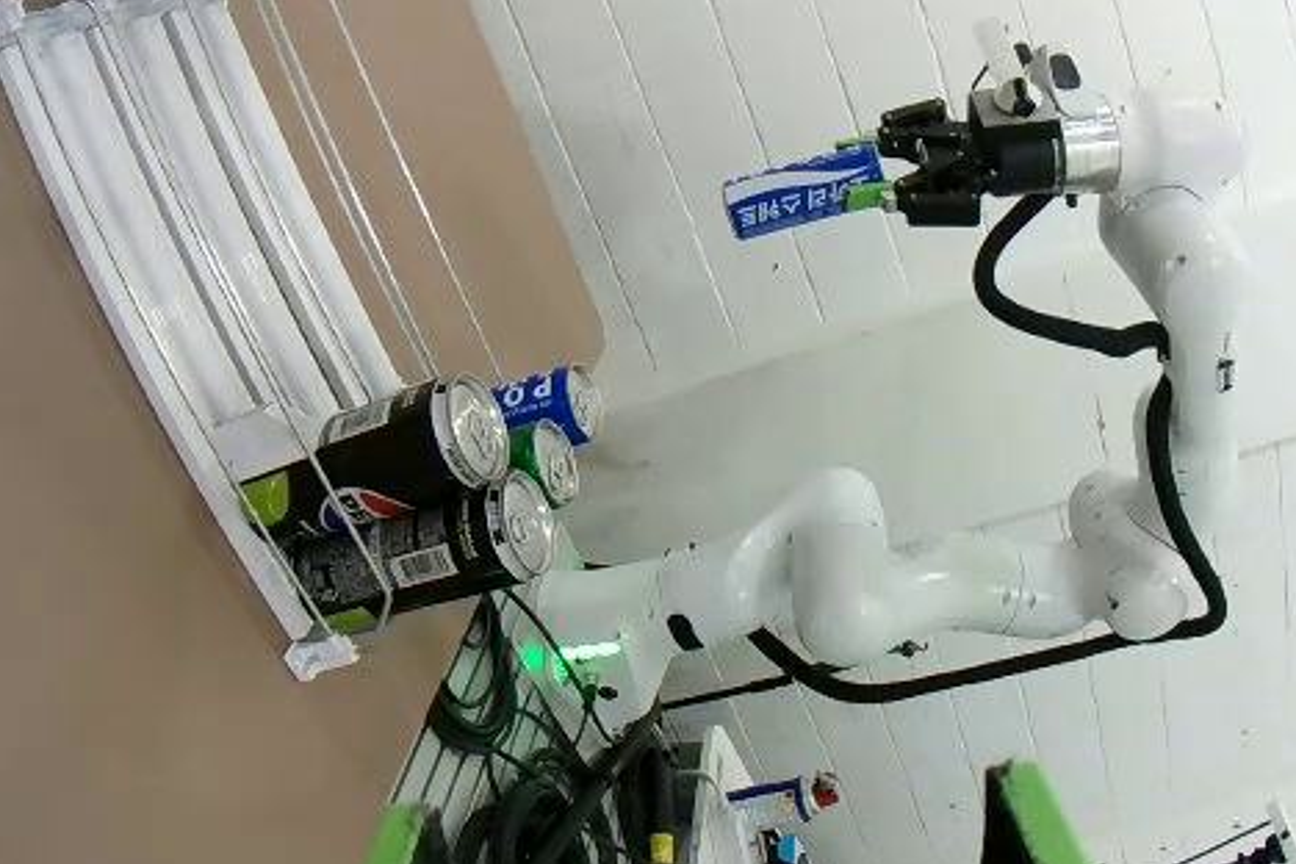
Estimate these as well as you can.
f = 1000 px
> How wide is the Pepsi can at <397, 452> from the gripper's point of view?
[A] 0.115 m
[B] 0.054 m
B
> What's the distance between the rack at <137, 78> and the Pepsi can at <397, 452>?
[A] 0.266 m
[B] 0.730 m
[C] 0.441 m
A
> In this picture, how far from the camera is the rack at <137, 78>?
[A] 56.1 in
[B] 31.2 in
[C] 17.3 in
C
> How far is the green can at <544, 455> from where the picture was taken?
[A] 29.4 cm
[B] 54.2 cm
B
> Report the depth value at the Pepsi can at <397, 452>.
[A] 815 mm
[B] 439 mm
B
